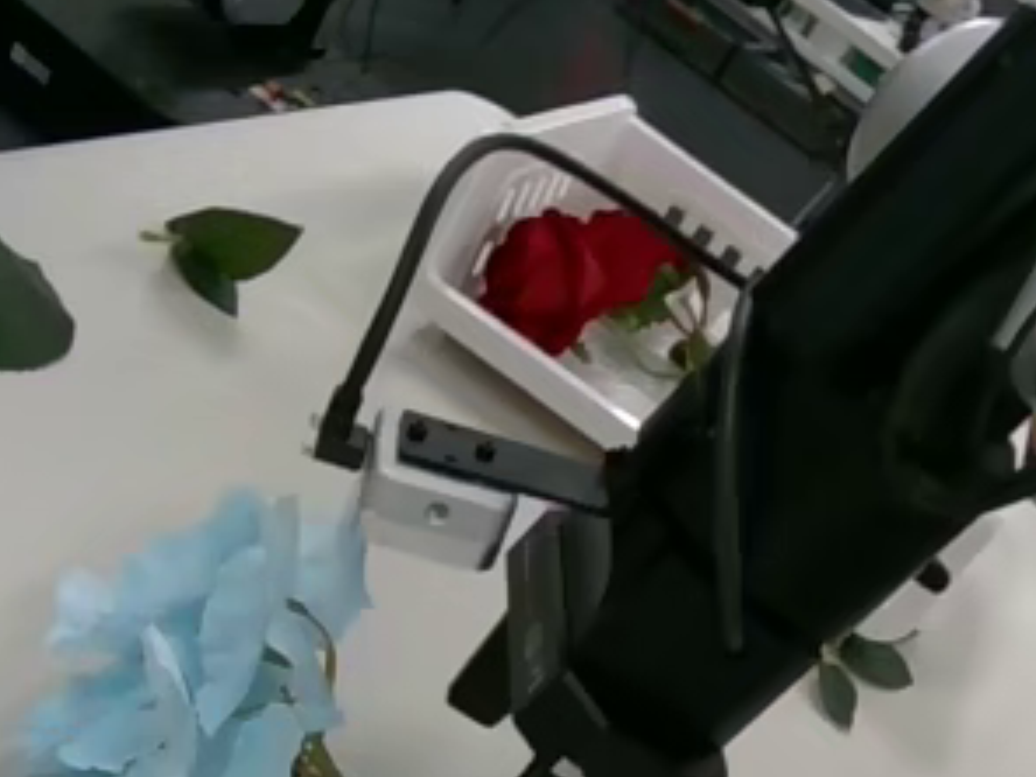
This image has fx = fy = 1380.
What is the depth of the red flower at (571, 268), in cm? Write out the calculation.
Physical span ~ 7.8 cm
Edges: (525, 218), (611, 311)
Span in the image = sqrt((611 - 525)**2 + (311 - 218)**2) = 127 px
Depth = focal length * physical span / span in the image = 1380 * 7.8 / 127 = 84.8 cm
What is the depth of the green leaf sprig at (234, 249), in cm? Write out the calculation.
Physical span ~ 5.0 cm
Edges: (190, 213), (264, 273)
Span in the image = sqrt((264 - 190)**2 + (273 - 213)**2) = 95 px
Depth = focal length * physical span / span in the image = 1380 * 5.0 / 95 = 72.6 cm
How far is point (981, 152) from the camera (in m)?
0.322
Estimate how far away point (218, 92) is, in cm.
238.8
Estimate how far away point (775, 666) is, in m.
0.388
